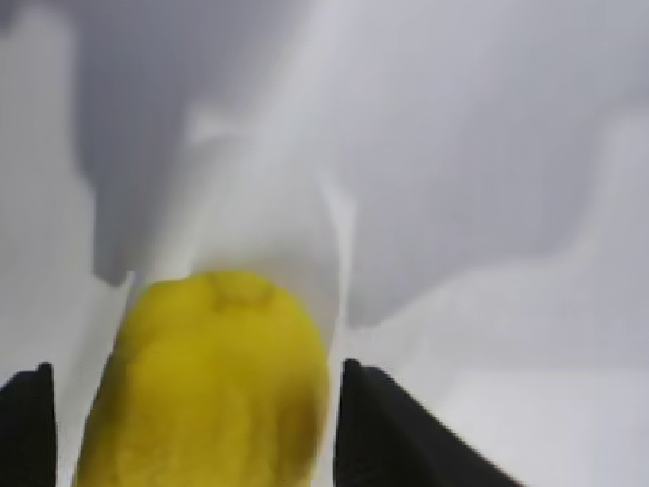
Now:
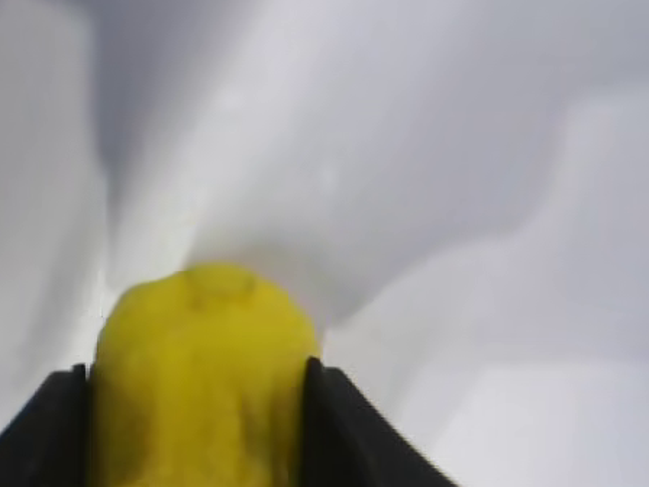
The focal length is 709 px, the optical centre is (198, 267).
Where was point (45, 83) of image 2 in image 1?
[67, 158]
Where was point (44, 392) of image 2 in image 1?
on the gripper
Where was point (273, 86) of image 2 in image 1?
[280, 160]
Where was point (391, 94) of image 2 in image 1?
[393, 168]
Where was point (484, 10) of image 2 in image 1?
[478, 91]
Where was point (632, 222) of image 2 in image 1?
[628, 288]
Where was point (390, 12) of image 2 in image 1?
[389, 93]
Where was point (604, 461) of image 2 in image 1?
out of view
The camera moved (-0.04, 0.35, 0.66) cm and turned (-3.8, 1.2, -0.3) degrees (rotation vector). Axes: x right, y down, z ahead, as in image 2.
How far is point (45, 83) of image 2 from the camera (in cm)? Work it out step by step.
Match in image 1: (67, 158)
Lens distortion: small
With the camera's turn undone = (67, 158) rotated by (3.8, -1.2, 0.3) degrees = (51, 108)
Parallax in y = 108 − 83 = 25 px
Pixels from centre = 108 − 267 = -159 px
Depth = (focal length × move down − pixels from centre × move ahead) ÷ parallax = (709 × 0.35 − (-159) × 0.66) ÷ 25 = (248.15 − (-104.94)) ÷ 25 = 353.09 ÷ 25 = 14.1 cm
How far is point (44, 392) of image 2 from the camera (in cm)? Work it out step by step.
Match in image 1: it moves with the camera, so can't triangulate
Depth ≈ 10.6 cm
